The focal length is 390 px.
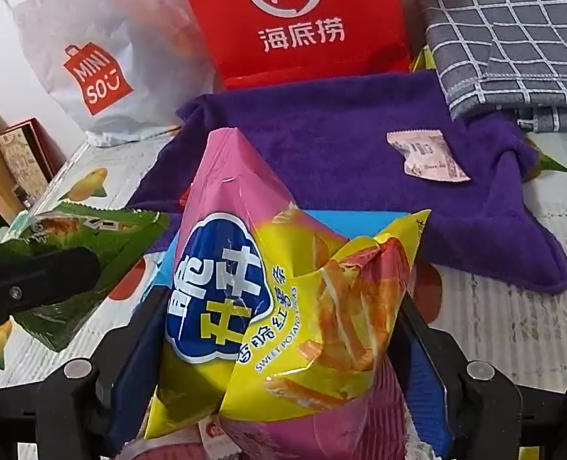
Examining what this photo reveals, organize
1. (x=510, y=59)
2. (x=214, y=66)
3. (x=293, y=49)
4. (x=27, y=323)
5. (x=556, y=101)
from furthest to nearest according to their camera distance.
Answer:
(x=214, y=66) > (x=293, y=49) > (x=510, y=59) > (x=556, y=101) > (x=27, y=323)

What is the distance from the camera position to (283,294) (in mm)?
87

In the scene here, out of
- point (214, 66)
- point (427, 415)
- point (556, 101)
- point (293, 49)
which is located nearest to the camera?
point (427, 415)

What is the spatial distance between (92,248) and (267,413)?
11.1 centimetres

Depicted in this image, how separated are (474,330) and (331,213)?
0.387 feet

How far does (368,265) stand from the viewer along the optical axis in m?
0.09

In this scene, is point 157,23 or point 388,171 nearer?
point 388,171

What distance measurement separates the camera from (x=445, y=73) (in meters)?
0.32

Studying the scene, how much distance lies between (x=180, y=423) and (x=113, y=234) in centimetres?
9.7

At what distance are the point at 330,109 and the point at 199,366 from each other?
36.3 cm

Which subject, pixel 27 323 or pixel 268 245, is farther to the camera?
pixel 27 323

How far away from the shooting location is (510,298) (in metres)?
0.22

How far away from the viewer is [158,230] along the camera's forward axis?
0.18 meters

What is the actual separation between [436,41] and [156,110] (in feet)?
1.14

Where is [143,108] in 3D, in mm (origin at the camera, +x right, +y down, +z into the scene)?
(-182, -154, 460)

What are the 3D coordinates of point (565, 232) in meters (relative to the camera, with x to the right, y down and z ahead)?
(0.208, 0.007, 0.232)

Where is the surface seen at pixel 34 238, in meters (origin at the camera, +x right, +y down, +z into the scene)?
(-0.104, 0.006, 0.139)

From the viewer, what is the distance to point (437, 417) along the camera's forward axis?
0.237 feet

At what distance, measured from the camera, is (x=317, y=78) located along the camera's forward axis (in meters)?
0.41

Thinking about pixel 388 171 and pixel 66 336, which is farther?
pixel 388 171

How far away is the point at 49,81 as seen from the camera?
46.0cm

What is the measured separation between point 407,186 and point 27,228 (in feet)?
0.89

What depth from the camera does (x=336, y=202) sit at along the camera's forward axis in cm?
31.9
